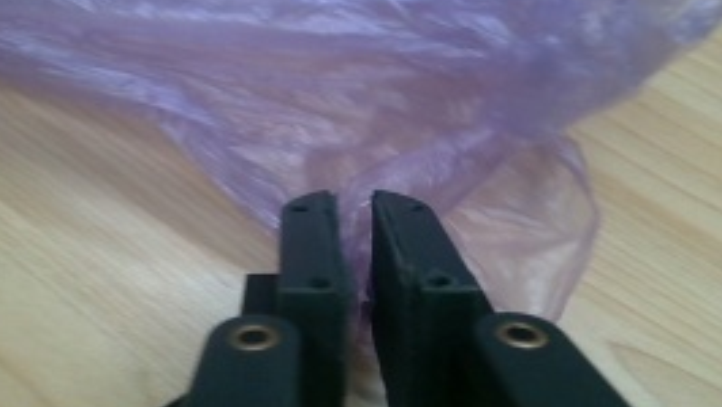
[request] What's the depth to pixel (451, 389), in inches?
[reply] It's roughly 3.0 in from the lens.
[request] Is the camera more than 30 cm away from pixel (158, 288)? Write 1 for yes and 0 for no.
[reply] 0
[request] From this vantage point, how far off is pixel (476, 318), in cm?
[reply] About 7.4 cm from the camera.
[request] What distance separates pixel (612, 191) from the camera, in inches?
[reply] The depth is 5.8 in.
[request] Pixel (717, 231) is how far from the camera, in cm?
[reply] Roughly 14.9 cm from the viewpoint.
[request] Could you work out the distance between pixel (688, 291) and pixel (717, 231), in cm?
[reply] Estimated: 2.1 cm.
